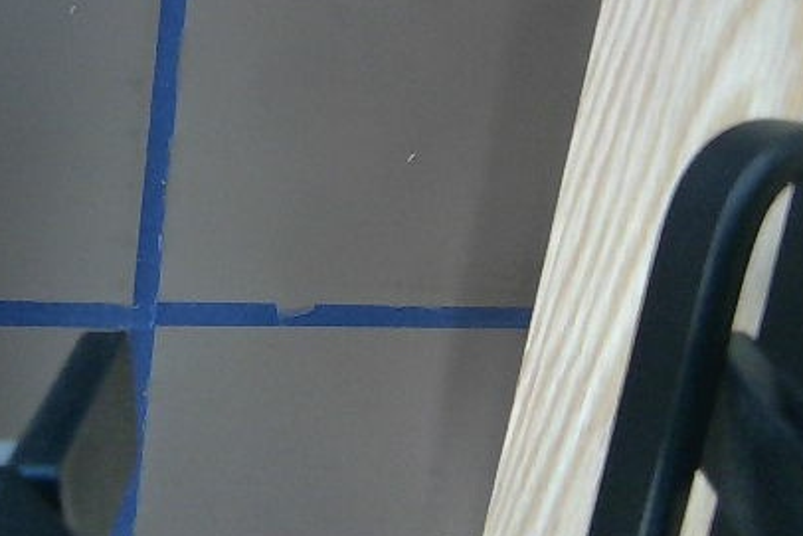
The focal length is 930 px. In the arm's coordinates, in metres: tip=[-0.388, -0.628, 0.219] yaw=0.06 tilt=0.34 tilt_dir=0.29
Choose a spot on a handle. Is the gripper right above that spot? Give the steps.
Handle: at (683, 313)
Spot straight below the gripper: (207, 165)
Error right in the picture ≈ 0.030 m
Error up in the picture ≈ 0.015 m (measured parallel to the ground, though from here the point appears below the landing spot)
Picture right, in the arm's axes = (cos(yaw), sin(yaw)) = (cos(0.06), sin(0.06)) = (0.998, 0.060)
Picture up, in the arm's axes = (-sin(yaw), cos(yaw)) = (-0.060, 0.998)
Move = error right × picture right + error up × picture up = 0.030 × (0.998, 0.060) + 0.015 × (-0.060, 0.998) = (0.029, 0.017) m
Goal = tip + move = (-0.388, -0.628) + (0.029, 0.017) = (-0.359, -0.611) m
Distance to move = √(0.029² + 0.017²) = 0.034 m
Lined up (within 0.02 m)? 0.034 ≥ 0.02, so no
